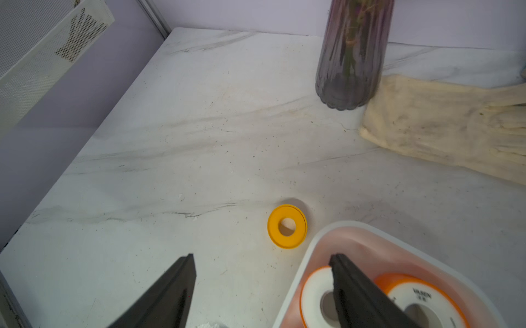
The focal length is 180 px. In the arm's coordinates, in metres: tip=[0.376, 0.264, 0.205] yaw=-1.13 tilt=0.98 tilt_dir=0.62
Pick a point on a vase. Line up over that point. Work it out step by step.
Vase: pixel (351, 56)
Where the gripper would land: (293, 266)
Offset right in the image ≈ 0.105 m
Offset up in the image ≈ 0.239 m
Image right, in the arm's axes = (cos(yaw), sin(yaw)) = (cos(-1.13), sin(-1.13)) = (0.427, -0.904)
Image up, in the arm's axes = (-sin(yaw), cos(yaw)) = (0.904, 0.427)
Move = offset right × image right + offset up × image up = 0.105 × (0.427, -0.904) + 0.239 × (0.904, 0.427) = (0.261, 0.007) m
Target = tip + move = (0.376, 0.264) + (0.261, 0.007) = (0.637, 0.271) m
Distance to move = √(0.261² + 0.007²) = 0.261 m
Lined up before the move (within 0.02 m)? 0.261 ≥ 0.02, so no
